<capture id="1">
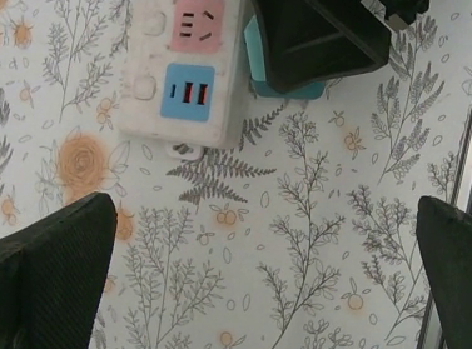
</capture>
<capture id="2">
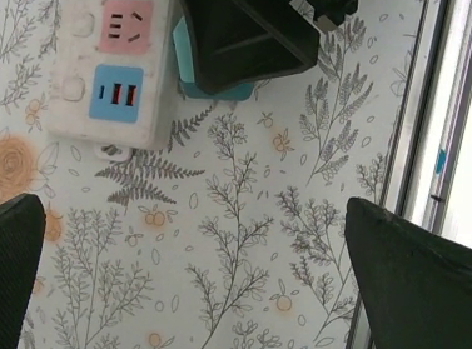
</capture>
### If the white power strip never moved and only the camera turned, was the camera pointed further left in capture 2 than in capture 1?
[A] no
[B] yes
A

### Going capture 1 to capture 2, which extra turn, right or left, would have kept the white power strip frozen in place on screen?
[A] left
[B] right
A

